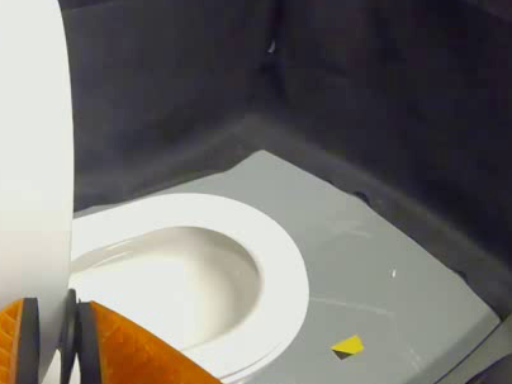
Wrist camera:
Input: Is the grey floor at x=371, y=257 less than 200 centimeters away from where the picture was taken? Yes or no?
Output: yes
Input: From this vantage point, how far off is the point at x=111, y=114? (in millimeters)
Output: 973 millimeters
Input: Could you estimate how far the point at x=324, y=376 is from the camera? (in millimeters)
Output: 786 millimeters
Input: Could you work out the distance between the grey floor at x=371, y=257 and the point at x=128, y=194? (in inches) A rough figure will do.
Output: 31 inches
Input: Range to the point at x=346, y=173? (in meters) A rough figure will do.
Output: 1.30 meters
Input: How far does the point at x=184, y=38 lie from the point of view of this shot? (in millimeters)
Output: 946 millimeters
